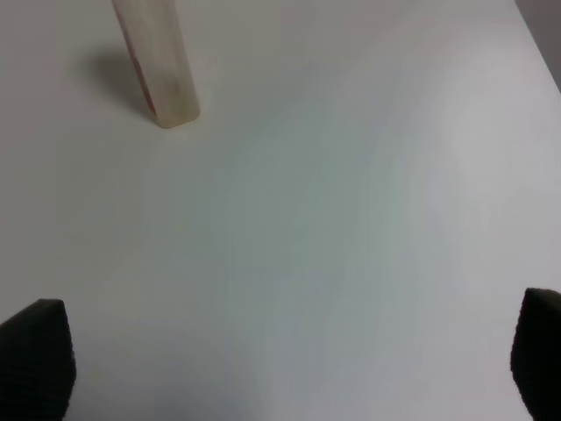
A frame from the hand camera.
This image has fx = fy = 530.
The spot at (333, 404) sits 0.36 meters from the camera.
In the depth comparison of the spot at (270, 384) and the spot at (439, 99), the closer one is the spot at (270, 384).
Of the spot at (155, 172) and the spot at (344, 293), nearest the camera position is the spot at (344, 293).
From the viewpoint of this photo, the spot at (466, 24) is 0.62 meters away.
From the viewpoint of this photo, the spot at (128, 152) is 0.51 meters away.
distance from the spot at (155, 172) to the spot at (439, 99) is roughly 0.30 meters
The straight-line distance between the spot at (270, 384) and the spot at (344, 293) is 0.09 meters.
